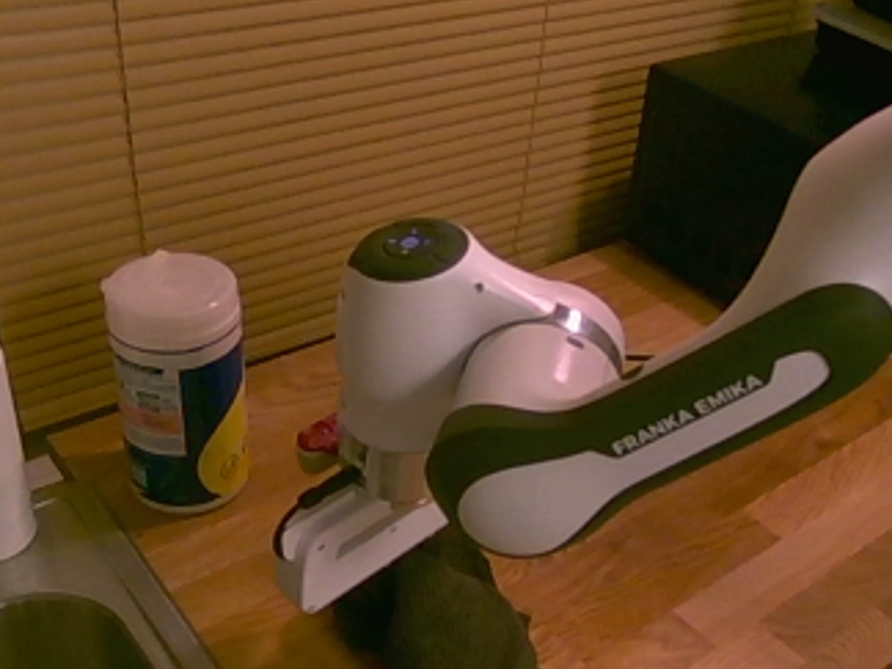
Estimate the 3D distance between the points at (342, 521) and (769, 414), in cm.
29.8
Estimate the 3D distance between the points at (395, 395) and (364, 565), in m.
0.159
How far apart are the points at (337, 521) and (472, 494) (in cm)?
15.9
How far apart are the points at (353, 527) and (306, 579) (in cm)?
4.5
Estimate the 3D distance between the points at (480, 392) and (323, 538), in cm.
17.1
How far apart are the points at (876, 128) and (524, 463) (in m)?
0.242
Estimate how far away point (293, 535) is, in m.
0.705
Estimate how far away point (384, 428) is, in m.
0.683
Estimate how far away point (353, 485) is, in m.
0.723
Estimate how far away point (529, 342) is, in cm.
62.8
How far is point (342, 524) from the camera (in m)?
0.712
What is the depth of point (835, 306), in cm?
51.2
